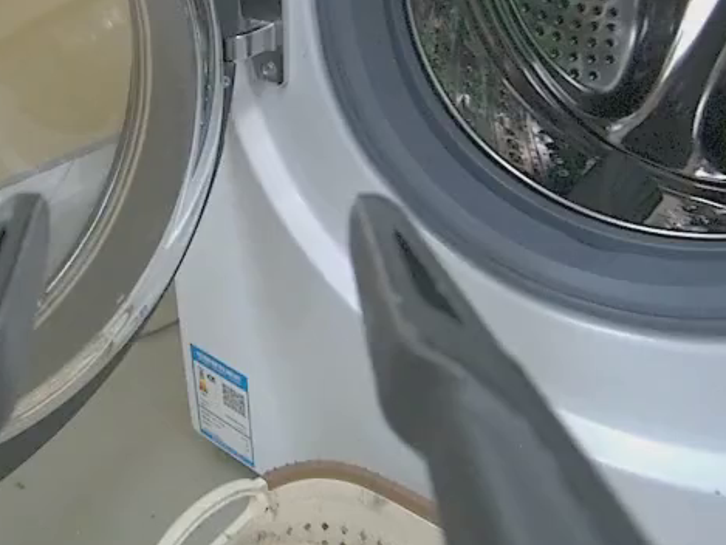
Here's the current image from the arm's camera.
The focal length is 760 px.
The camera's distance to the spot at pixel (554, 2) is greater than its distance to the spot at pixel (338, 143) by 0.277 m.
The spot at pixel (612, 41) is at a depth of 0.758 m.
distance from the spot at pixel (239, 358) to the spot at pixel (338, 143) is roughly 0.228 m
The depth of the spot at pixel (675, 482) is 0.453 m.
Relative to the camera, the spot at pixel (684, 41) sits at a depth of 0.721 m.
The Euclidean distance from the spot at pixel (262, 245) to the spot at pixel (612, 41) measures 0.416 m.
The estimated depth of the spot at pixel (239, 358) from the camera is 0.638 m.
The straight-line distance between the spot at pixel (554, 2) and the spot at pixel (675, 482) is 0.492 m.
